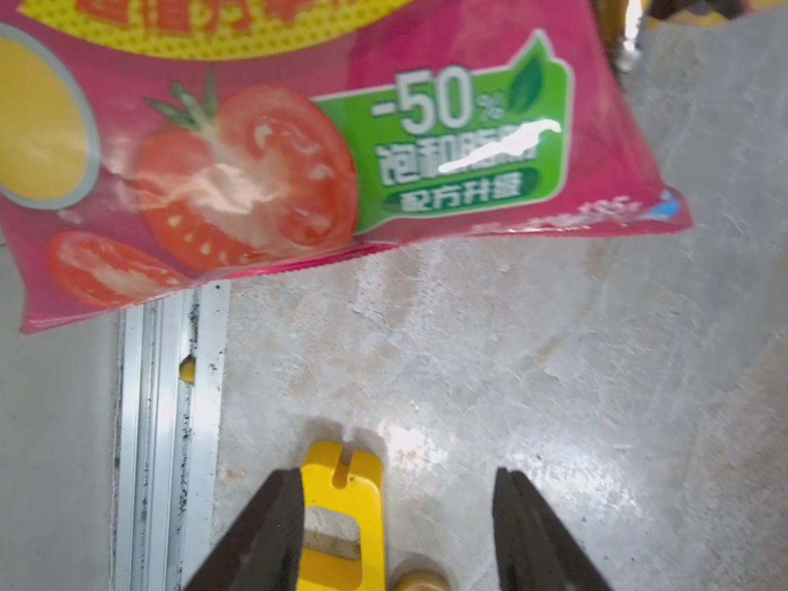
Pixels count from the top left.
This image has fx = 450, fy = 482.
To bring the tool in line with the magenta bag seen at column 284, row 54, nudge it left.
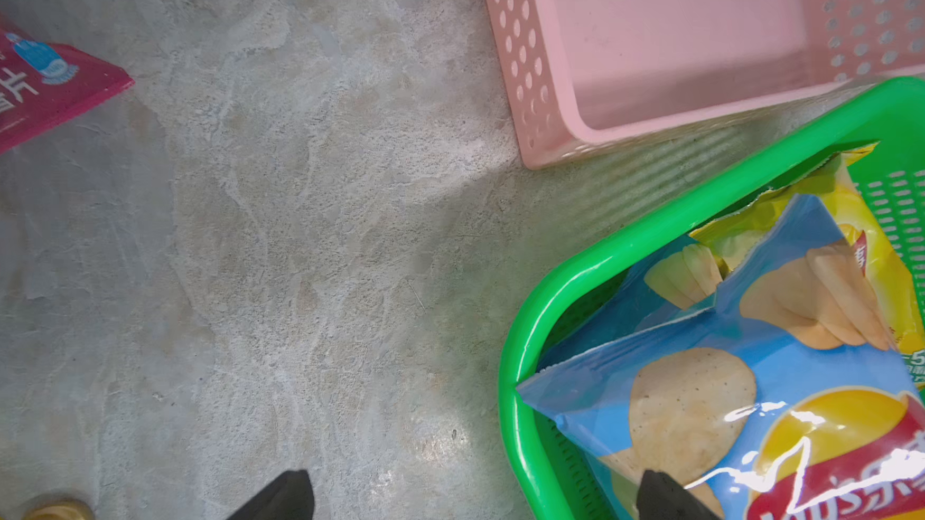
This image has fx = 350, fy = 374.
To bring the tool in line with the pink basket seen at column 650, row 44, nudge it right.
